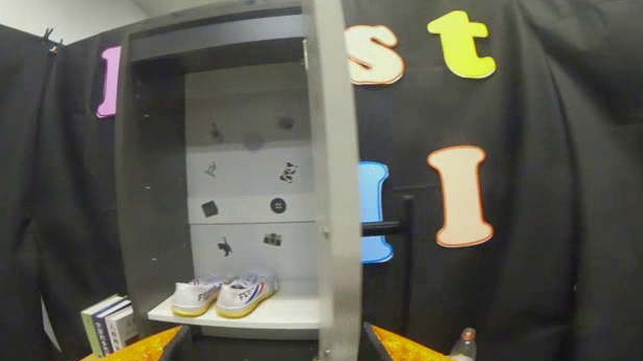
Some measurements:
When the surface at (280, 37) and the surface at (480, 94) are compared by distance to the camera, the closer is the surface at (280, 37).
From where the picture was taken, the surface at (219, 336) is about seven hundred ninety-seven millimetres away.
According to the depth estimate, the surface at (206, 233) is seven hundred ninety-nine millimetres from the camera.
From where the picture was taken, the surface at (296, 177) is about eight hundred one millimetres away.
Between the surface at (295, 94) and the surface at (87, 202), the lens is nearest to the surface at (295, 94).
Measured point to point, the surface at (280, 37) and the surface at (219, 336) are eight hundred thirty millimetres apart.
